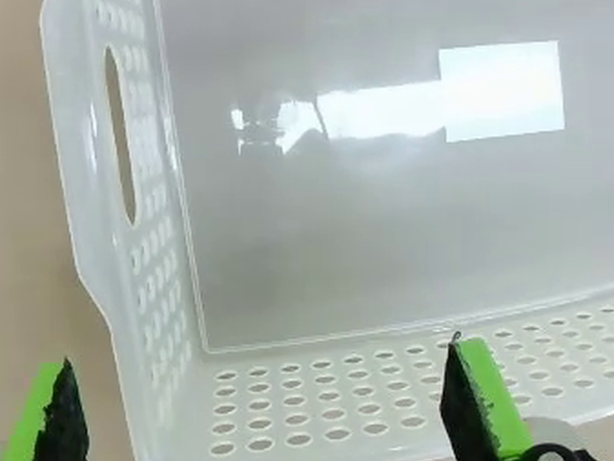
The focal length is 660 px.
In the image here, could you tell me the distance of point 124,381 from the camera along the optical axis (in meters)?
0.179

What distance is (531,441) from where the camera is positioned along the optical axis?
109mm

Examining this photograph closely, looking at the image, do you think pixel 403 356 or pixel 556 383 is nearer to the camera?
pixel 556 383

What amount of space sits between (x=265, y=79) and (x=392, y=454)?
0.448ft

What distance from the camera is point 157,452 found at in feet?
0.608

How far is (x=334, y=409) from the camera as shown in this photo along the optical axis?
21.5cm

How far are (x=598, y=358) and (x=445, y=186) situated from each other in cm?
8.7

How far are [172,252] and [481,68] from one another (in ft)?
0.443

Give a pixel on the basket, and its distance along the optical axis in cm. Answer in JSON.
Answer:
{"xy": [261, 441], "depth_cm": 20.2}

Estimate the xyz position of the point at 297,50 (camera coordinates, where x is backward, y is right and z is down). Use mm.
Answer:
(-234, -3, -65)

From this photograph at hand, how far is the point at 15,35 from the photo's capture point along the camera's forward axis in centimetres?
22.4

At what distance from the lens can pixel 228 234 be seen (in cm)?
24.6

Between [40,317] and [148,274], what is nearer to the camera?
[148,274]

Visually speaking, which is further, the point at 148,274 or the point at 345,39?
the point at 345,39

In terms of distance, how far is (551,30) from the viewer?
24.0cm

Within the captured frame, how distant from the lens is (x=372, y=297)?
0.256 meters

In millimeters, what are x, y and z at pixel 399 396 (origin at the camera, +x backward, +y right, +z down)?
(-218, 32, 56)

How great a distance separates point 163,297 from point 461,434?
4.67 inches
